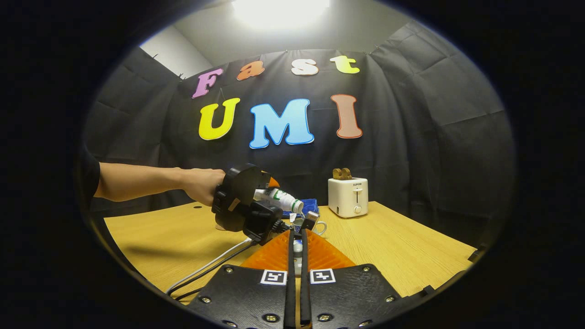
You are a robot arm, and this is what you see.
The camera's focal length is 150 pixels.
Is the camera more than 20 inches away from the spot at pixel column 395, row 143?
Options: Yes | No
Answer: Yes
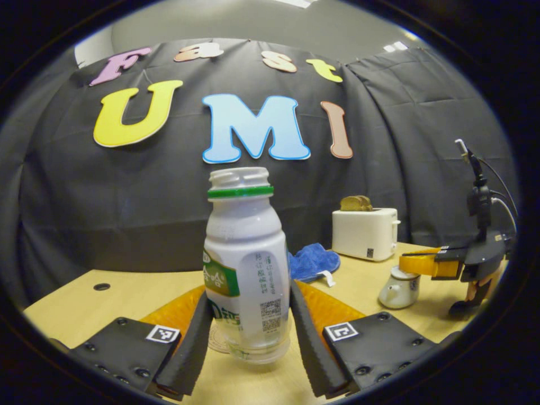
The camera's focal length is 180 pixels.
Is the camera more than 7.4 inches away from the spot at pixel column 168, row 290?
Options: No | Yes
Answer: Yes
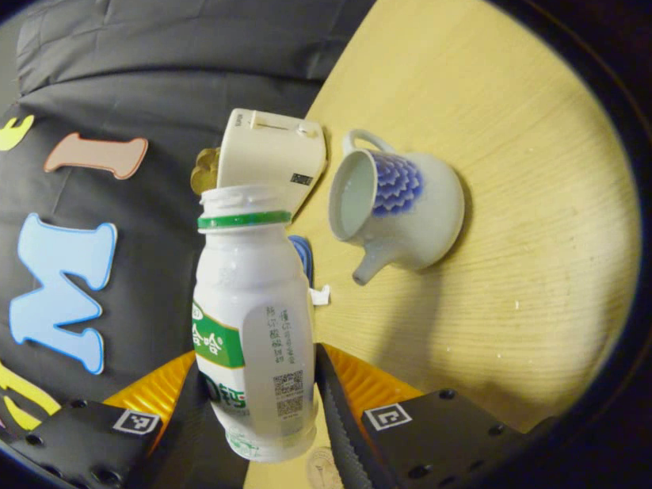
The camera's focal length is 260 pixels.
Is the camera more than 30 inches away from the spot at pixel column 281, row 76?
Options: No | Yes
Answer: No
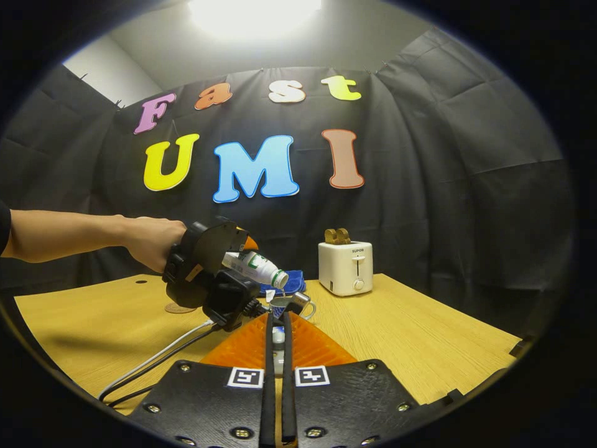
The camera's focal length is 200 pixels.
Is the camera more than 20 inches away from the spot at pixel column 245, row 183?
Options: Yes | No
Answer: Yes
